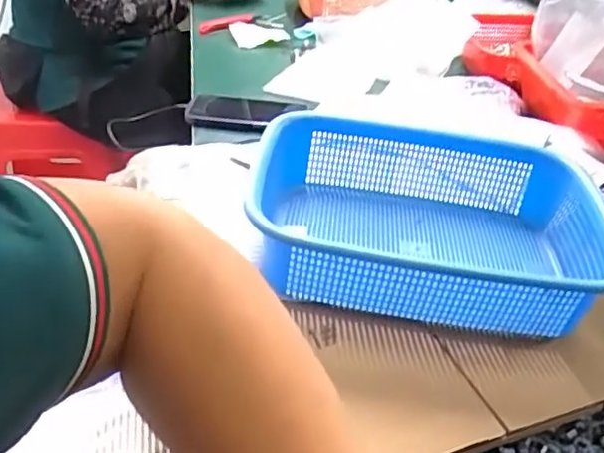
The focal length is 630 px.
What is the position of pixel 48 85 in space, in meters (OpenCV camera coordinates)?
(-0.524, -0.292, 1.301)

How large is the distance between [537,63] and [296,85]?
1.156ft

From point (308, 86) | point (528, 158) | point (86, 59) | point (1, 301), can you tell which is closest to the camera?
point (1, 301)

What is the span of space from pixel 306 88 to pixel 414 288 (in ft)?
1.961

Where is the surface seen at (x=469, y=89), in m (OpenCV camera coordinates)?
(0.222, -0.181, 0.826)

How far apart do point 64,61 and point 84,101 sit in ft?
0.281

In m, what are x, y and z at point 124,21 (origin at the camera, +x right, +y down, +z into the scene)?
(-0.339, -0.392, 1.200)

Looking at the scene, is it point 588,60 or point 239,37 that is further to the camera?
point 239,37

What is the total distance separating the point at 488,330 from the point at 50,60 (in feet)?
3.683

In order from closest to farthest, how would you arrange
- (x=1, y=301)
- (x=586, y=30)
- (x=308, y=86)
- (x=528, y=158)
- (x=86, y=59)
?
(x=1, y=301), (x=528, y=158), (x=586, y=30), (x=308, y=86), (x=86, y=59)

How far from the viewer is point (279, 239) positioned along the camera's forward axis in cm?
42.9

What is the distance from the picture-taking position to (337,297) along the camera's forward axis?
466 mm

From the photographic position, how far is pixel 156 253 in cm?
25.0

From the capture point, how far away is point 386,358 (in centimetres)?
44.9

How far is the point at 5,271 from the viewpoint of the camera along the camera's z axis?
0.209 metres

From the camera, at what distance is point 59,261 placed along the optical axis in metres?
0.229

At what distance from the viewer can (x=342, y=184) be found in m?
0.608

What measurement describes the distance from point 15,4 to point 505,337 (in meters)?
1.249

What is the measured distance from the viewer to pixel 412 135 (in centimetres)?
58.1

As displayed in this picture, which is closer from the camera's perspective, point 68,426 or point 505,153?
point 505,153

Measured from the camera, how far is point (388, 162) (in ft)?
1.948

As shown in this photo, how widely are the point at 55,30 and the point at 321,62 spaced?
1.969 ft

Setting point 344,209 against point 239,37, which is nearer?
point 344,209
